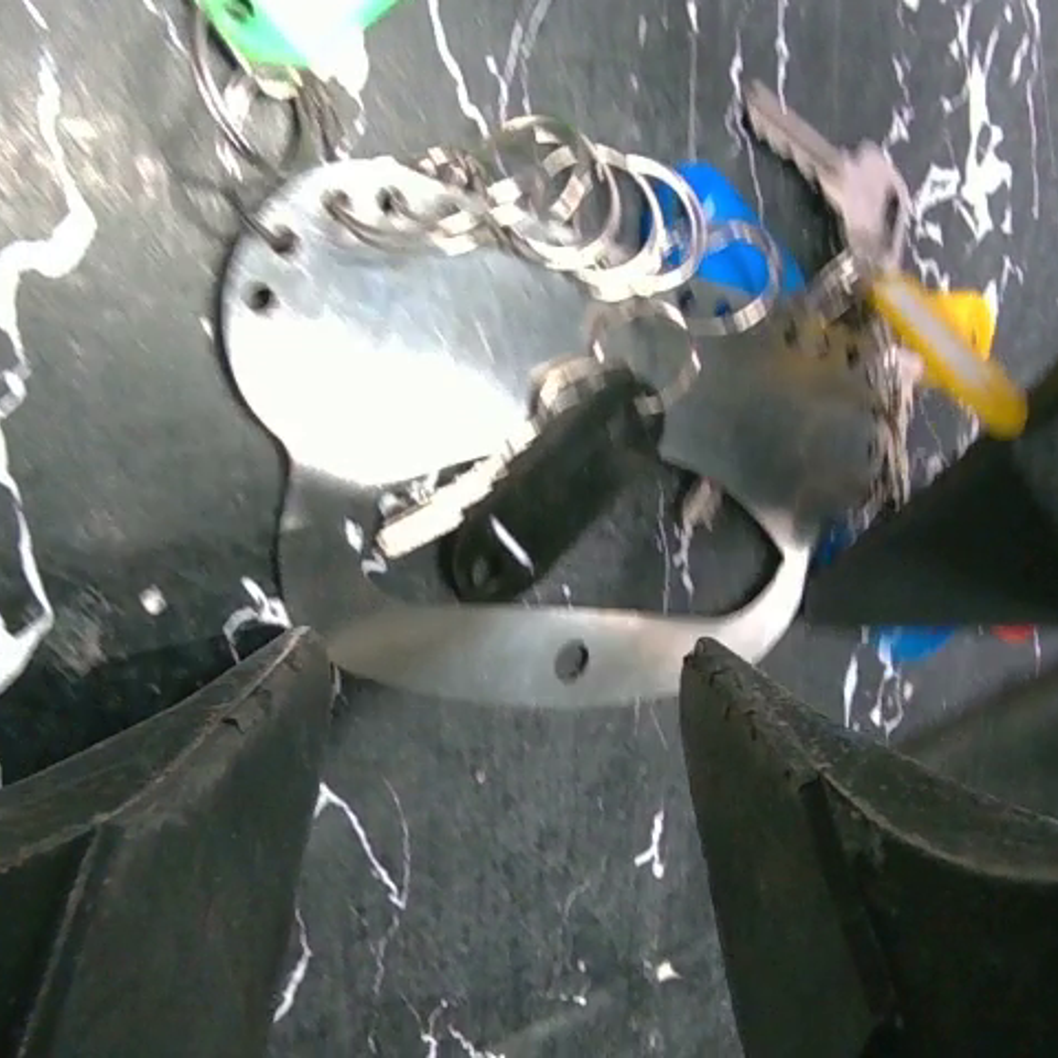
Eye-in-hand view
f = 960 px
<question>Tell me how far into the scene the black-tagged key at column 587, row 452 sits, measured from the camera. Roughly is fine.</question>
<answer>Depth: 17 cm.</answer>
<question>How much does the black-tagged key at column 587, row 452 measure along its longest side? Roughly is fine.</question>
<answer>Approximately 5 cm.</answer>
